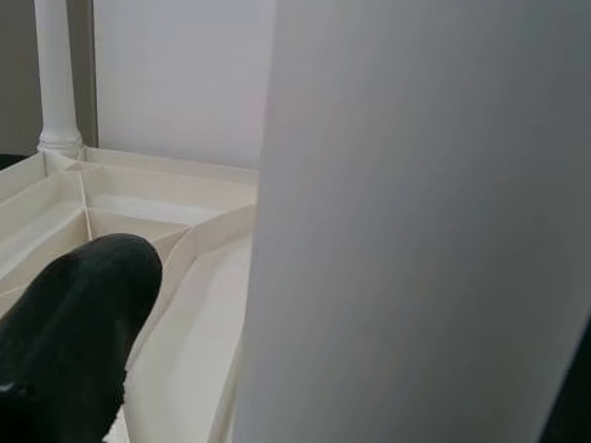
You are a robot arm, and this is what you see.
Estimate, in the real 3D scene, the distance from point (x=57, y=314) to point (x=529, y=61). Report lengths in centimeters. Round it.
6 cm
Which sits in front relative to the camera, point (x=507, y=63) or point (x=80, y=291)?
point (x=507, y=63)
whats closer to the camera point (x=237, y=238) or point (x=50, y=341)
point (x=50, y=341)
